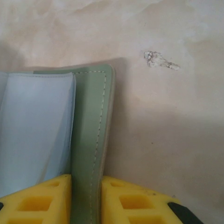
With respect to the gripper tips, the lateral displacement of the grey-green folding card holder near <92, 121> is 0.003m to the right.
The vertical component of the grey-green folding card holder near <92, 121>'s offset from the gripper axis, in the wrist image, is 0.031m up.
Along where the gripper points, the separation between its tips and the grey-green folding card holder near <92, 121> is 0.008m.
